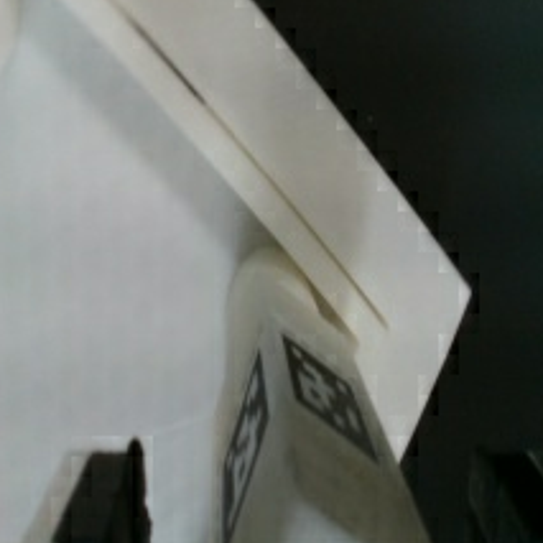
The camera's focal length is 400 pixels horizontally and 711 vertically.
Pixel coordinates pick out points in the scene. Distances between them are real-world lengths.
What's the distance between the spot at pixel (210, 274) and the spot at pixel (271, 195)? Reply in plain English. Measured in 3D, the distance from the spot at pixel (210, 274) to the spot at pixel (271, 195) is 3.8 centimetres.
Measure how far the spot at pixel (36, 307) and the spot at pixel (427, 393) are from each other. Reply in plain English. The direct distance between the spot at pixel (36, 307) and the spot at pixel (427, 393) works out to 13.6 centimetres.
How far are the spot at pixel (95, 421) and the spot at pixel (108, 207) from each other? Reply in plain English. The direct distance between the spot at pixel (95, 421) and the spot at pixel (108, 207) works out to 4.6 centimetres.
